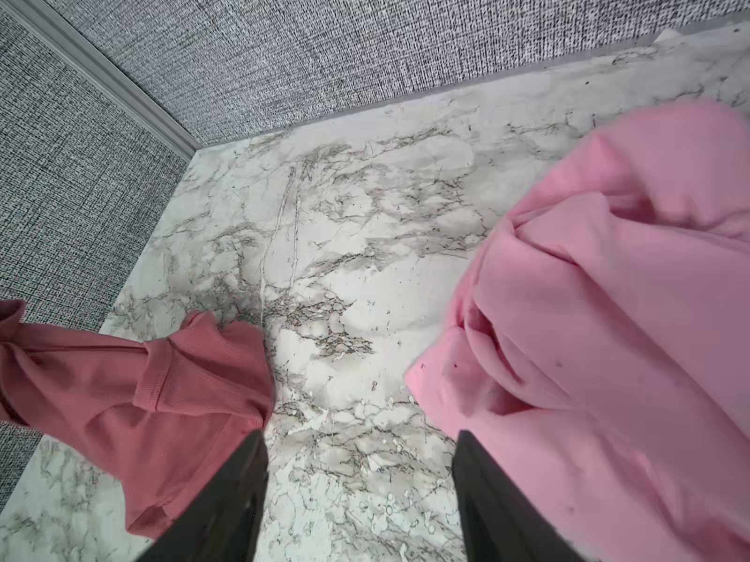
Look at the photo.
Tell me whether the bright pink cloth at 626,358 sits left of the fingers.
no

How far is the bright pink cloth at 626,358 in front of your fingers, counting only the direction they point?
Around 4.4 cm to go.

